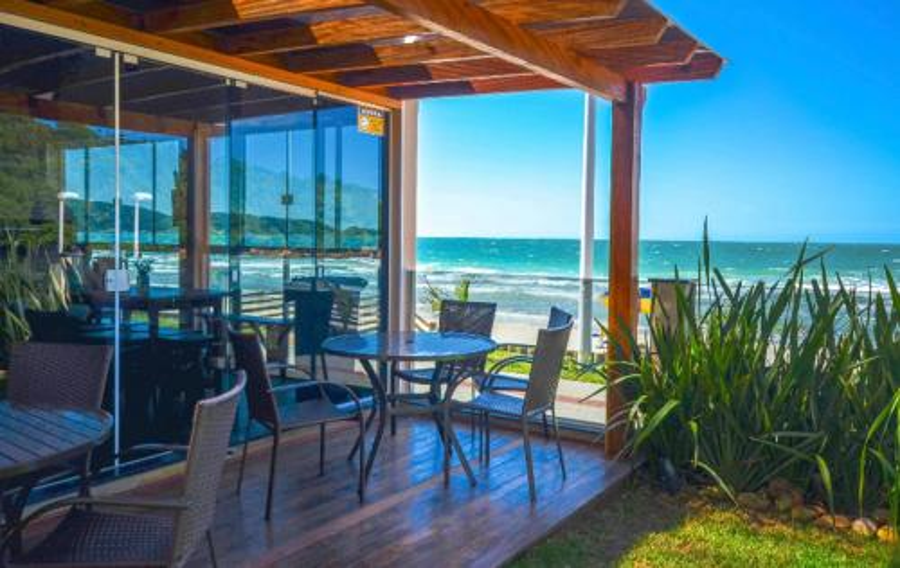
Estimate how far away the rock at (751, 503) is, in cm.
393.8
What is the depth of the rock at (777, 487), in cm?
396.7
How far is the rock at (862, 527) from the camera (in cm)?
363.1
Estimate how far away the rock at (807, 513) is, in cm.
380.5
